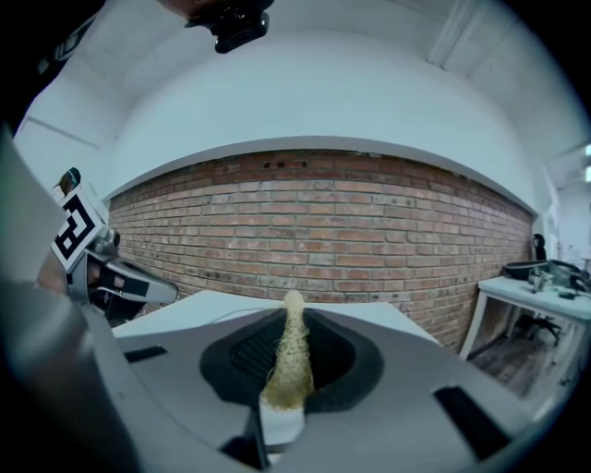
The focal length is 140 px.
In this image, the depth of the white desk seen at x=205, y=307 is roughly 41cm.
